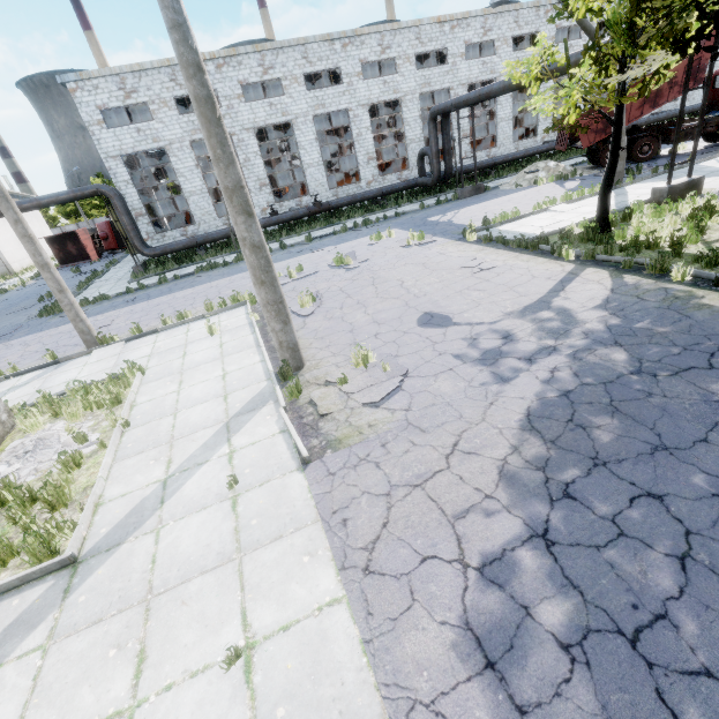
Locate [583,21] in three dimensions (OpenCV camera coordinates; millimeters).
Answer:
(8350, -12596, 13870)

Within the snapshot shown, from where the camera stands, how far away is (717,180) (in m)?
14.3

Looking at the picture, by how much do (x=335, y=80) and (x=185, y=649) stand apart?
49.7 metres

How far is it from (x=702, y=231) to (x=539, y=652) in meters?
11.6

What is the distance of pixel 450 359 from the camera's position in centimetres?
700

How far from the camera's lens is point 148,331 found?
40.2 feet

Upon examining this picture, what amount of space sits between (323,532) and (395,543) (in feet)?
2.81

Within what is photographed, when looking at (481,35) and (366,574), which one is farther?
(481,35)

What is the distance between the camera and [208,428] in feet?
21.9

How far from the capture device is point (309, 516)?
4516 mm

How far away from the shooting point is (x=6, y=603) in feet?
14.3

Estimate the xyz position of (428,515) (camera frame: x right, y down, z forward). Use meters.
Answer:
(0.79, 1.78, 4.18)

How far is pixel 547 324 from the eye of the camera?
7.38m

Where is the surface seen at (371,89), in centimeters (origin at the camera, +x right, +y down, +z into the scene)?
(89, -2055, 2836)

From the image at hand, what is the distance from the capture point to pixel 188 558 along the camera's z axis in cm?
436

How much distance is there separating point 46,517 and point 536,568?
6668mm

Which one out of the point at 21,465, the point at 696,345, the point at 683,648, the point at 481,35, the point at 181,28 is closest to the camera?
the point at 683,648

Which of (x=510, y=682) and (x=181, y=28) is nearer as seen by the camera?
(x=510, y=682)

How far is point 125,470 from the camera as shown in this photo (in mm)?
6120

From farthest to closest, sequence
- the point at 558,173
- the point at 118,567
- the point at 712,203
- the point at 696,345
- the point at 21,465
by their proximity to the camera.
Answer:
the point at 558,173, the point at 712,203, the point at 21,465, the point at 696,345, the point at 118,567

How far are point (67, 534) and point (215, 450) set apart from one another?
6.90 feet

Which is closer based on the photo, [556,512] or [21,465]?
[556,512]

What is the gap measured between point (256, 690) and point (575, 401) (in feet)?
16.6
